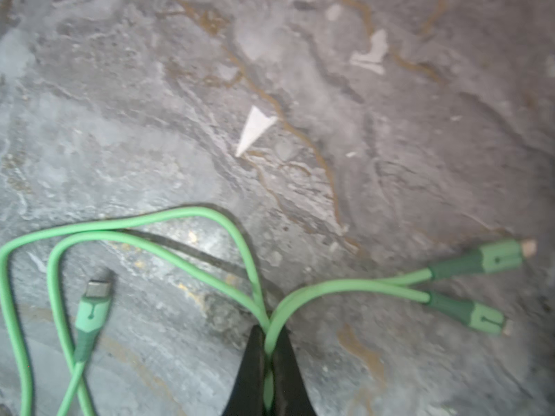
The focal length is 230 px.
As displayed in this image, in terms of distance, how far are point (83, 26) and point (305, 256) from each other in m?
0.121

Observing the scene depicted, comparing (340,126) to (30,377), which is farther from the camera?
(30,377)

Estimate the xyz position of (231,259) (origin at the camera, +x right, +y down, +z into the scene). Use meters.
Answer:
(-0.020, 0.020, 0.099)

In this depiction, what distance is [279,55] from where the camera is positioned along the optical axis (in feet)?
0.282

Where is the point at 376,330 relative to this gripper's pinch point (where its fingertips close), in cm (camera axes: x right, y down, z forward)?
(4.5, 0.0, 0.6)

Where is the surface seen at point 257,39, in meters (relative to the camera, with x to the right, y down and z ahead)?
(-0.008, -0.058, 0.085)

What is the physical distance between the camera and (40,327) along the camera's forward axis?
10.8 cm

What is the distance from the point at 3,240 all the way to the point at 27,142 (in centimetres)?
4.4

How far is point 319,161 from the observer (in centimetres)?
9.2

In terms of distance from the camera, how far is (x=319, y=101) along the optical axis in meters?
0.088

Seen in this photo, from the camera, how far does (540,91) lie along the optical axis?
86mm

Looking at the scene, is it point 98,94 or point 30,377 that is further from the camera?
point 30,377

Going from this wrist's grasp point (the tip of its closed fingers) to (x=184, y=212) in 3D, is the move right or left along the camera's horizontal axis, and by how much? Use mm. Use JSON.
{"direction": "left", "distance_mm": 36}

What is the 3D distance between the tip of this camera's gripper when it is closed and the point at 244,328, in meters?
0.015

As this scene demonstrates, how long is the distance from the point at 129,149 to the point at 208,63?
0.149ft

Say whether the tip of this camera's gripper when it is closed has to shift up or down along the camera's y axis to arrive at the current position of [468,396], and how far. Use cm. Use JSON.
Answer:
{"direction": "down", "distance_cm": 2.7}

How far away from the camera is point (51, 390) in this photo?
0.113 metres

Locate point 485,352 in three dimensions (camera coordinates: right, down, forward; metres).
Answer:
(0.088, 0.057, 0.102)

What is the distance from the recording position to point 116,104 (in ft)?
0.296

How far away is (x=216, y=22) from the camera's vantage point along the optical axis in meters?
0.085

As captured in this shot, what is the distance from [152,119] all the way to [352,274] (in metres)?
0.101

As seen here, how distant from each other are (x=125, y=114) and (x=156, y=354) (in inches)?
3.96

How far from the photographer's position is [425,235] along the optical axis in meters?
0.095

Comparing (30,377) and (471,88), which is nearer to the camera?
(471,88)

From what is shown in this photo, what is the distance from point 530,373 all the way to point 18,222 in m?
0.230
